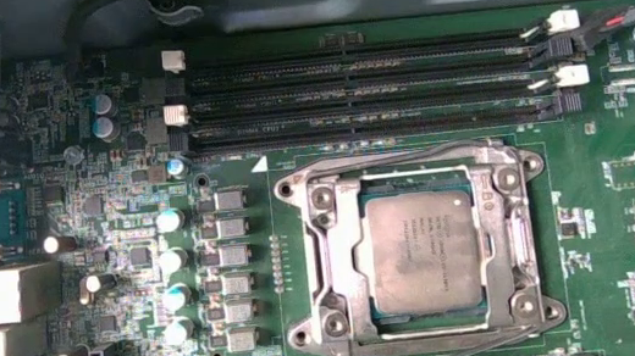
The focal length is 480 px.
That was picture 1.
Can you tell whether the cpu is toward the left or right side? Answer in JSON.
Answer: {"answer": "right"}
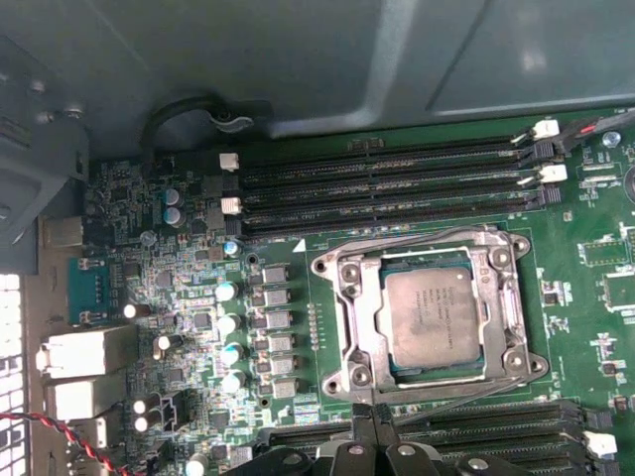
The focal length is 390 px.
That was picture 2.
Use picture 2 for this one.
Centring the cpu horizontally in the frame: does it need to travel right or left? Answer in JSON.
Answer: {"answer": "left"}
